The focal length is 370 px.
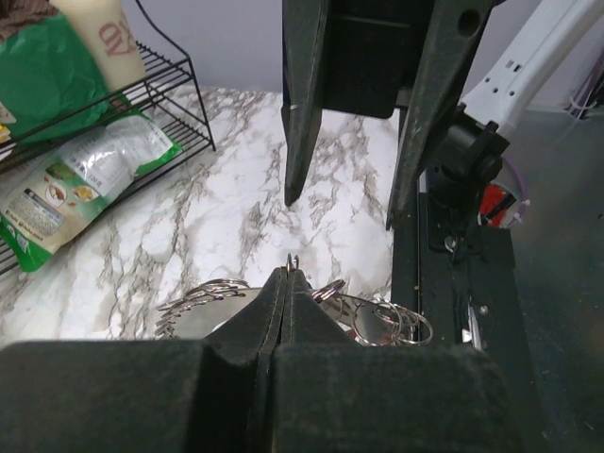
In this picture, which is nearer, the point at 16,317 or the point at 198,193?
the point at 16,317

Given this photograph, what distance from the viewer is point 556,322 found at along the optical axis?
1.456 feet

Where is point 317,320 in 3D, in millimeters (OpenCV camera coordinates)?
(3, 22, 92)

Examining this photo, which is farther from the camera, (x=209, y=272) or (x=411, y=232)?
(x=411, y=232)

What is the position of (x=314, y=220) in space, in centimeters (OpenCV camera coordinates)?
(1.5, -1.6, 54.8)

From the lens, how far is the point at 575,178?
0.589 meters

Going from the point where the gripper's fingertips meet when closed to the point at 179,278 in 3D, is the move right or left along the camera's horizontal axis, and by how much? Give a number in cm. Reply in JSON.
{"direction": "left", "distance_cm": 15.9}

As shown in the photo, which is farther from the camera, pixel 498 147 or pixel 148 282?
pixel 148 282

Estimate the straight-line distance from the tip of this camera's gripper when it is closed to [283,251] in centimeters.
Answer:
36.7

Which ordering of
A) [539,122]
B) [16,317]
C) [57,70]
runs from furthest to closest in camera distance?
[539,122]
[16,317]
[57,70]

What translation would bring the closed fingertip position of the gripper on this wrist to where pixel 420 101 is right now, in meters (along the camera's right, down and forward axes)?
(0.051, -0.068, -0.008)

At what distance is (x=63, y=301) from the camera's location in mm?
472

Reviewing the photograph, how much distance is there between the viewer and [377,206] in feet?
1.847

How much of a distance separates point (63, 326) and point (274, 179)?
0.352 m

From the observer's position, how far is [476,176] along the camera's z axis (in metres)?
0.465

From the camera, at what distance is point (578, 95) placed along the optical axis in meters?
0.679

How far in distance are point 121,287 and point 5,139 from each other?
0.212 metres

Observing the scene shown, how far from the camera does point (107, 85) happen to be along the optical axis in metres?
0.486

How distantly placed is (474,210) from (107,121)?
53.8 centimetres

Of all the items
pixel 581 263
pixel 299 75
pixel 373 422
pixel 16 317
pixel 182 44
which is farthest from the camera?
pixel 182 44

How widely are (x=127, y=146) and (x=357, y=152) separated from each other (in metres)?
0.361

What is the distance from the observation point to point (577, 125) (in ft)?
2.202

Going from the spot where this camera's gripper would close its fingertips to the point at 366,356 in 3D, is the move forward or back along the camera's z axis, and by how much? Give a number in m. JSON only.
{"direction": "back", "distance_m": 0.116}

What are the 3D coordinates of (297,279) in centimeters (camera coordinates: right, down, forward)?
(-0.2, 1.7, 12.9)

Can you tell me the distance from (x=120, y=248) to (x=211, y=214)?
136 millimetres

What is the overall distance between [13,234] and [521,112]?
0.637 metres

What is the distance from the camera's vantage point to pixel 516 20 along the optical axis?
2.044 ft
